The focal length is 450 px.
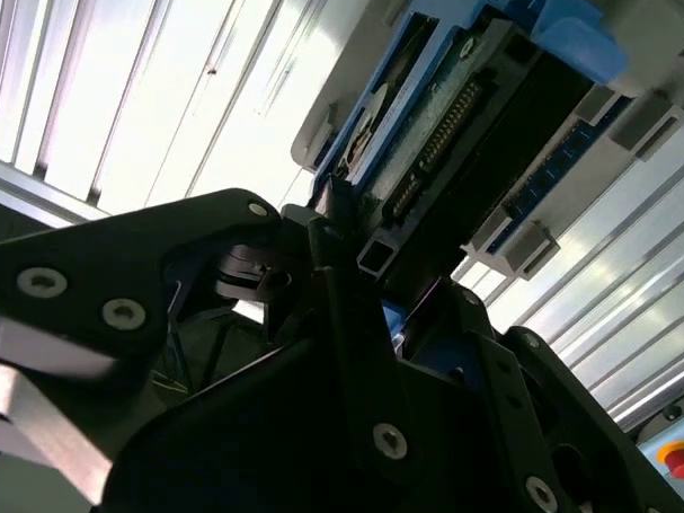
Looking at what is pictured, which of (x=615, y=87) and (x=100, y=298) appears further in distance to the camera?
(x=615, y=87)

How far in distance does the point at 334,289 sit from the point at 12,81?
32.0 cm

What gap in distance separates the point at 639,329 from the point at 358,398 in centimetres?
42.7

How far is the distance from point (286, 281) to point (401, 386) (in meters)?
0.047

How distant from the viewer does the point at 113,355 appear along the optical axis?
0.209 ft

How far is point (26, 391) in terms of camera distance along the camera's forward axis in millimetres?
65

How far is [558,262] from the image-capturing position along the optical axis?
1.190ft

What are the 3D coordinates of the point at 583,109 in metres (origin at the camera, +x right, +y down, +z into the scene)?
(0.157, -0.095, 0.285)

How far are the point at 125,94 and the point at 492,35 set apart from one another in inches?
10.63

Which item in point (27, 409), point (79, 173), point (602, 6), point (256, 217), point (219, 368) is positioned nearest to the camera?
point (27, 409)

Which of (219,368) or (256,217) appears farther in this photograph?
(219,368)

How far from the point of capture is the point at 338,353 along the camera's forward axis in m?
0.078

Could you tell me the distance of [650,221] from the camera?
13.42 inches

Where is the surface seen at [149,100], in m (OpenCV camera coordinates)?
(-0.130, -0.105, 0.299)

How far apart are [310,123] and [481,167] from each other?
211mm

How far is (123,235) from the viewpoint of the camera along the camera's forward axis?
0.276 ft

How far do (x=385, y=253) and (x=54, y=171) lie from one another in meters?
0.311

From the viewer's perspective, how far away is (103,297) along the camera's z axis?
71mm

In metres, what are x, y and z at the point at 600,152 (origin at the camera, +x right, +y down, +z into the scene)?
(0.179, -0.072, 0.304)

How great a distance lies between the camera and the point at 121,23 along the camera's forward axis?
273 mm

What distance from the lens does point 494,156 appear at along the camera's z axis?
0.106m

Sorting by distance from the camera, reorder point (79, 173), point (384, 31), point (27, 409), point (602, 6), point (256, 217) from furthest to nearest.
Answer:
1. point (79, 173)
2. point (384, 31)
3. point (602, 6)
4. point (256, 217)
5. point (27, 409)
